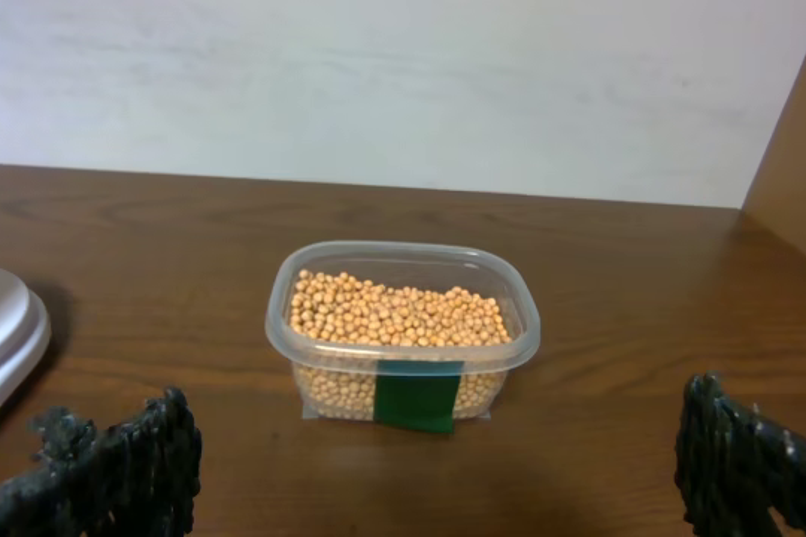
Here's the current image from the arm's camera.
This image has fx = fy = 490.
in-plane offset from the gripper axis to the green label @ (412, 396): left: 9 mm, down: 110 mm
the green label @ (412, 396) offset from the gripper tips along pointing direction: 148 mm
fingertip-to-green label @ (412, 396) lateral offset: left: 9 mm
